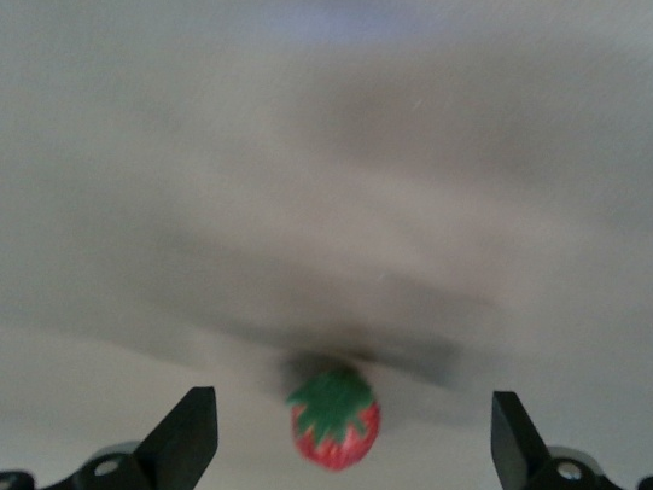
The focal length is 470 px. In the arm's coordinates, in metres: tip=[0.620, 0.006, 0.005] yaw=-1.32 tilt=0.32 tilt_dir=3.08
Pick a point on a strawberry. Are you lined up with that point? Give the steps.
Strawberry: pixel (336, 413)
Going straight down, the gripper lands at: (358, 398)
Error right in the image: about -0.005 m
Error up in the image: about 0.004 m
Image right, in the arm's axes = (cos(yaw), sin(yaw)) = (cos(-1.32), sin(-1.32)) = (0.248, -0.969)
Image up, in the arm's axes = (-sin(yaw), cos(yaw)) = (0.969, 0.248)
Move = error right * image right + error up * image up = -0.005 * (0.248, -0.969) + 0.004 * (0.969, 0.248) = (0.003, 0.006) m
Target = tip + move = (0.620, 0.006) + (0.003, 0.006) = (0.623, 0.012) m
Length of the move = sqrt(0.003^2 + 0.006^2) = 0.007 m
Lined up (within 0.02 m)? 0.007 < 0.02, so yes
